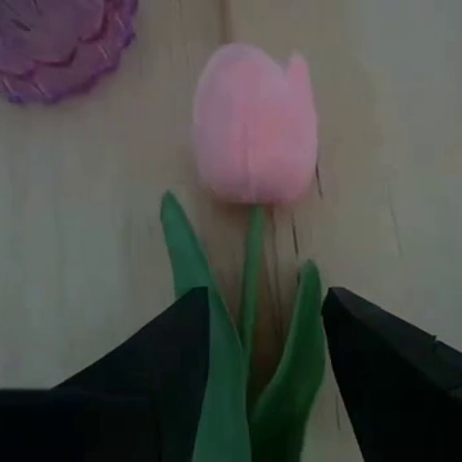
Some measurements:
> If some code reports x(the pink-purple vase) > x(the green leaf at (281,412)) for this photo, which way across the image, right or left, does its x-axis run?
Left
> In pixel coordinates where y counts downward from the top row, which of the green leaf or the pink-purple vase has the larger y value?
The green leaf
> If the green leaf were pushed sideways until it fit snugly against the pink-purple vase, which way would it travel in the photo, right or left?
Left
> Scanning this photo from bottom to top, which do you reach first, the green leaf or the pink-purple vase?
The green leaf
